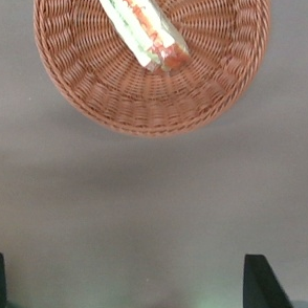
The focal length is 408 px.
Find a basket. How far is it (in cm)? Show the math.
Location: (82, 87)
Edges: (33, 14), (269, 14)
Apparent size = 269 − 33 = 236 px
True size ≈ 29.2 cm
Distance from the camera = focal length × true size ÷ apparent size = 408 × 29.2 ÷ 236 = 50.5 cm
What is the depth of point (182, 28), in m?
0.545
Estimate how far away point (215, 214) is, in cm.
64.8
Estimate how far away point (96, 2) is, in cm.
54.3
